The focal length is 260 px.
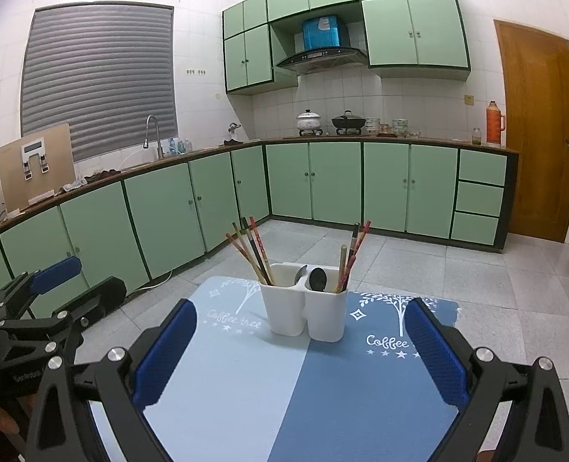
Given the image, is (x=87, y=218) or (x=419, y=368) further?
(x=87, y=218)

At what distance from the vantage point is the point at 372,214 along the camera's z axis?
1.969m

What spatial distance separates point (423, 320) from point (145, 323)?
4.963ft

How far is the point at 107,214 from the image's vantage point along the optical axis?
1241mm

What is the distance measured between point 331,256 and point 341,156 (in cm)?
80.3

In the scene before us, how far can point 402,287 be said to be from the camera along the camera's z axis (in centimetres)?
133.2

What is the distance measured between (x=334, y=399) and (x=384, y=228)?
71.29 inches

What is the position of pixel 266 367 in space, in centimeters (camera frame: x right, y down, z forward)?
(-3.3, 23.5, 39.5)

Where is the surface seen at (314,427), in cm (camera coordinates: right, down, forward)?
(3.7, 27.8, 27.8)

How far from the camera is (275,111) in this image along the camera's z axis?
8.826 feet

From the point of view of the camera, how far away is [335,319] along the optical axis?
16.12 inches

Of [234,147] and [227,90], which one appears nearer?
[234,147]

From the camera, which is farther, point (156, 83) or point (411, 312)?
point (156, 83)

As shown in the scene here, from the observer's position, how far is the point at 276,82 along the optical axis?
2191 mm

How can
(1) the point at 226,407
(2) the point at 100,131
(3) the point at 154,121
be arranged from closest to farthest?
(1) the point at 226,407
(2) the point at 100,131
(3) the point at 154,121

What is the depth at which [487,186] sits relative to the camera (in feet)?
4.400

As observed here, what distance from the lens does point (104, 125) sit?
1.494 m

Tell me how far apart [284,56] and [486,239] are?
97.29 inches

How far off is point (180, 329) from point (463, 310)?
55.59 inches

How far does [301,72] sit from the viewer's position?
2253 mm

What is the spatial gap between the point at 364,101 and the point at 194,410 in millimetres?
2518

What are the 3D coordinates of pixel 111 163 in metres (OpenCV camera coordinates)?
(-1.379, -0.526, 1.629)

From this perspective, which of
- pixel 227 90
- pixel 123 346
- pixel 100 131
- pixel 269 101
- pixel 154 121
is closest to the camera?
pixel 123 346
